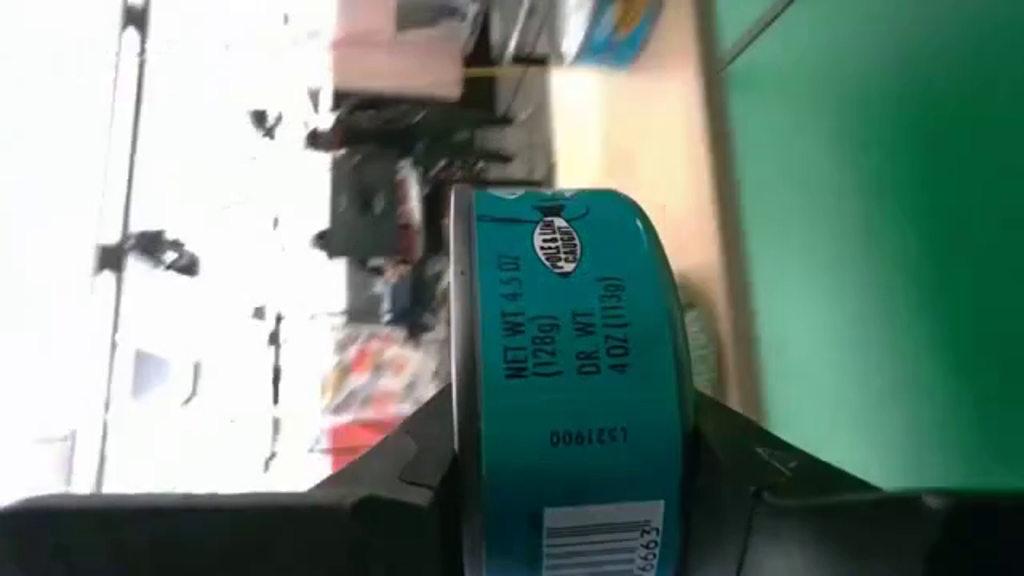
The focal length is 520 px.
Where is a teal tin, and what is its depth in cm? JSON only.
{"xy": [570, 365], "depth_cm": 7.4}
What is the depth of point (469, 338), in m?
0.077
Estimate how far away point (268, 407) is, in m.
3.135
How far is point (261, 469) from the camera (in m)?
3.122
